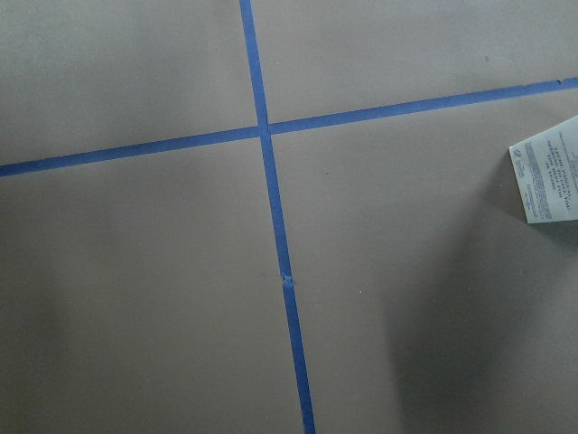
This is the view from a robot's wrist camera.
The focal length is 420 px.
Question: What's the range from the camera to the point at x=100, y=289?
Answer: 371 millimetres.

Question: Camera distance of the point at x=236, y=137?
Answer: 374 millimetres.

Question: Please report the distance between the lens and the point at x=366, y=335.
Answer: 366 millimetres.

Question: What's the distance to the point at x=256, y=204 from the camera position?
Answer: 372 millimetres.

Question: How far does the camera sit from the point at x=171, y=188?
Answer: 373 millimetres.

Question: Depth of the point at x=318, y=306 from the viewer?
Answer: 368 millimetres.

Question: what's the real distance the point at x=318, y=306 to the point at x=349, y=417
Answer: 99 millimetres.

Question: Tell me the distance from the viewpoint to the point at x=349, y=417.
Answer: 364 millimetres.

